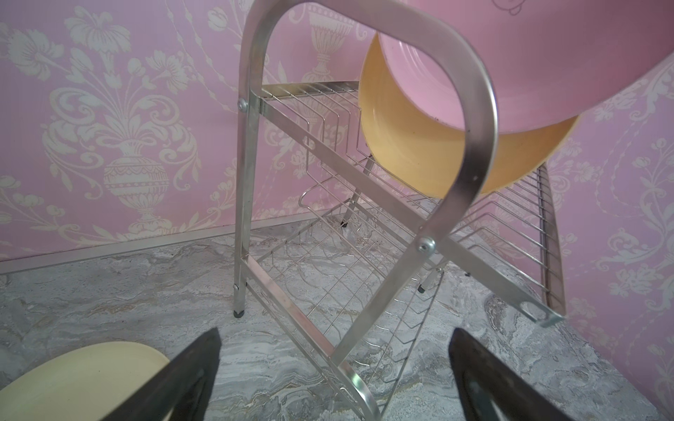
the yellow plate at <401, 146> depth (from camera) (cm):
25.9
the spot at <209, 350> depth (from camera) (cm):
8.5
the spot at <464, 318> depth (from camera) (cm):
51.6
the spot at <539, 81> depth (from camera) (cm):
18.3
